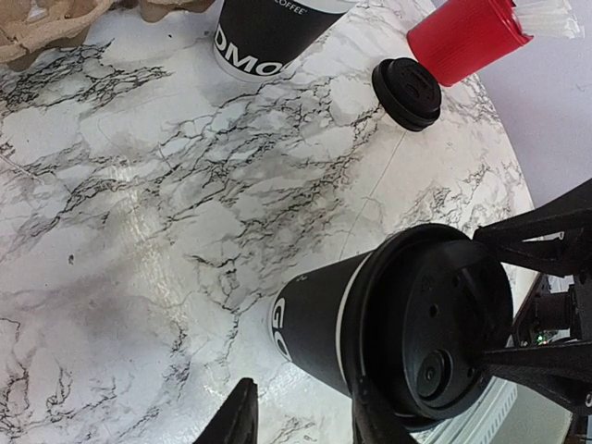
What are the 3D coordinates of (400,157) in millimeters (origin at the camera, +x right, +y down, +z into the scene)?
(98, -70, 295)

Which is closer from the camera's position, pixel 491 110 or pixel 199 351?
pixel 199 351

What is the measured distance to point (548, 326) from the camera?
1.211 ft

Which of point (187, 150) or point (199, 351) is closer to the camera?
point (199, 351)

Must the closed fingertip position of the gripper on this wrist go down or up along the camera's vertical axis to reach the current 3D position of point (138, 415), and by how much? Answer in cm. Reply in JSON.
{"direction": "down", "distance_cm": 5.6}

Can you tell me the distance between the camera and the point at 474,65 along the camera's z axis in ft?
1.109

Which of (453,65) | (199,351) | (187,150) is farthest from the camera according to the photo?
(453,65)

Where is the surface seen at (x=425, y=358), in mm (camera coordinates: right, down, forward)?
(43, 45, 96)

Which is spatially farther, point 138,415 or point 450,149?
point 450,149

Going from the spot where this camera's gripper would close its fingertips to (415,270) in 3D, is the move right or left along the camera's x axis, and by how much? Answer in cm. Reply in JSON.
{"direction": "right", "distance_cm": 3.7}

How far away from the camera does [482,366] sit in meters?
0.099

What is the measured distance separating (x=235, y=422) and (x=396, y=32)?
1.511ft

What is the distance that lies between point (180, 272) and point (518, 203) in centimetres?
51.9

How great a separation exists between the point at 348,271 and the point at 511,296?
0.081 m

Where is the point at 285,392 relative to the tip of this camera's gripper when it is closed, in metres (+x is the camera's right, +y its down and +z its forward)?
(-0.012, 0.057, 0.097)

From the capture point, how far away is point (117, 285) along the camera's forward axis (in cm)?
15.5

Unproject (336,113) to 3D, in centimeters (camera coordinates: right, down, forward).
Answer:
(3.1, -10.2, 26.5)

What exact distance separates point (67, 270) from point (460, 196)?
382 millimetres

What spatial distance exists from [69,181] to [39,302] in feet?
0.240

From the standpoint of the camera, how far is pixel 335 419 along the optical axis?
0.203 m

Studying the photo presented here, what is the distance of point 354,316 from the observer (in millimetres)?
99

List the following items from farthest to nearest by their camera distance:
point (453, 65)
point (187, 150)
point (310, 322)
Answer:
point (453, 65), point (187, 150), point (310, 322)

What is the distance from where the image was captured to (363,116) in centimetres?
28.2

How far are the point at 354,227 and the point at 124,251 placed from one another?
0.169m

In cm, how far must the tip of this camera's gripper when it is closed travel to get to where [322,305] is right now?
3.8

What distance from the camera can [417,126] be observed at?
1.012 feet

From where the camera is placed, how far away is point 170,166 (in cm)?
18.4
